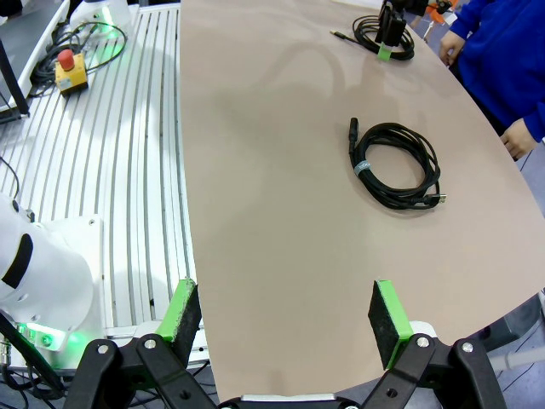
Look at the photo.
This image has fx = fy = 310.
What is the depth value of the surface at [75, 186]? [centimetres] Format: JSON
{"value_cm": 48.1}
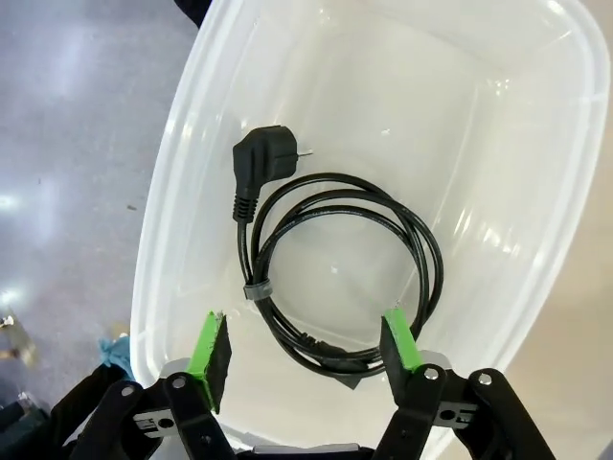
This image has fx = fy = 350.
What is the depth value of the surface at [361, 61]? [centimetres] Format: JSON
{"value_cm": 23.5}
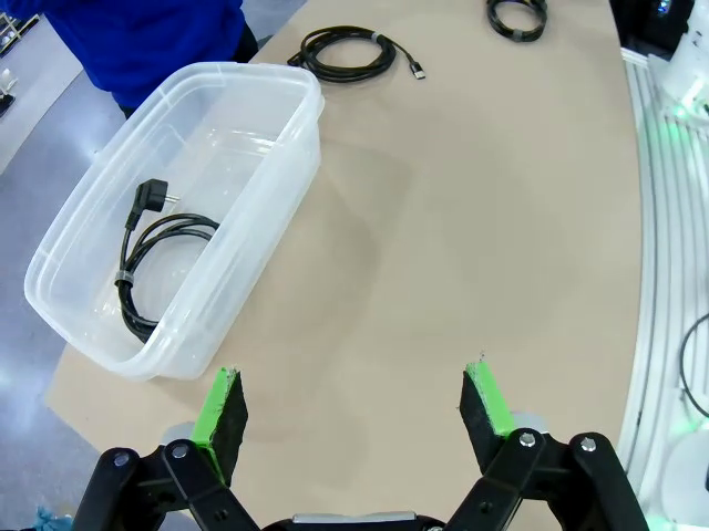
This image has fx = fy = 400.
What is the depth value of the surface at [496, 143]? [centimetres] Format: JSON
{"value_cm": 44.5}
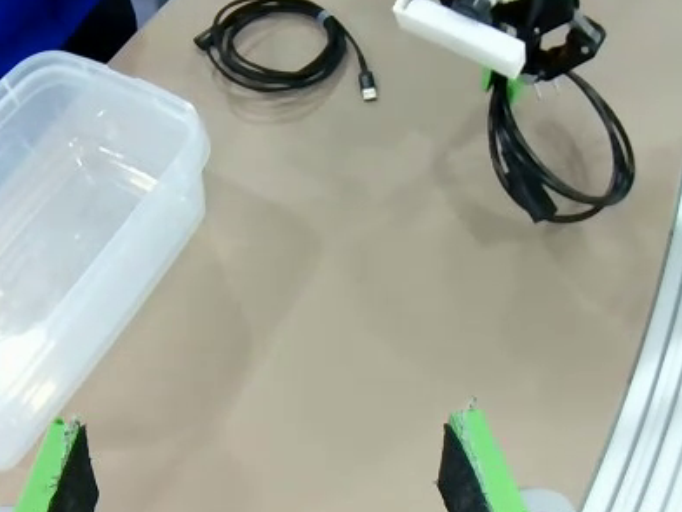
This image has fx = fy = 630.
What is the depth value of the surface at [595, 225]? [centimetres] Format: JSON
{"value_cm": 54.0}
